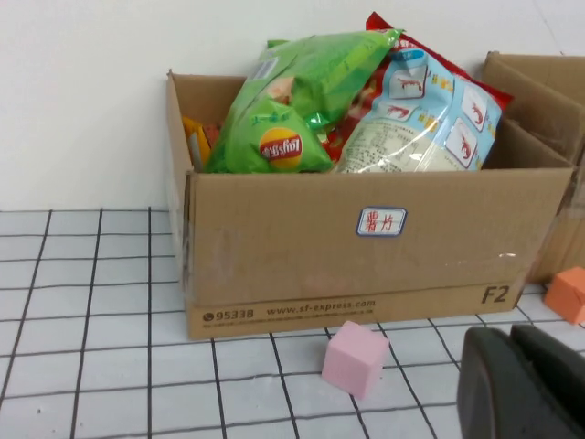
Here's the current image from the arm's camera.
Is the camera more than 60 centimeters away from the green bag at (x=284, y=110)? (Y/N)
N
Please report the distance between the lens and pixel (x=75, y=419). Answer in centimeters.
~36.9 centimeters
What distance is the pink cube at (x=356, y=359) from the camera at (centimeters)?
~39.6 centimeters
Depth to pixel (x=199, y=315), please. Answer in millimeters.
~424 millimeters
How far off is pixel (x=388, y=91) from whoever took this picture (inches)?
~18.9 inches
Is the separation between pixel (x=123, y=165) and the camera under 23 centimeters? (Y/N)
N
